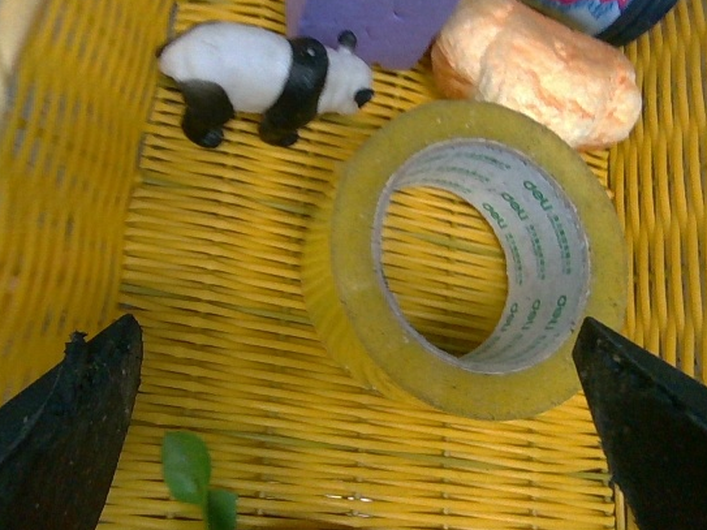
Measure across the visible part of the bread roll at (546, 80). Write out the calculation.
Real size: about 9.3 cm
Edges: (441, 28), (635, 125)
Apparent size = sqrt((635 - 441)^2 + (125 - 28)^2) = 217 px
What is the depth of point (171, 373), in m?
0.190
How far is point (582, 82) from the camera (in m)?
0.200
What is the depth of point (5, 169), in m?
0.142
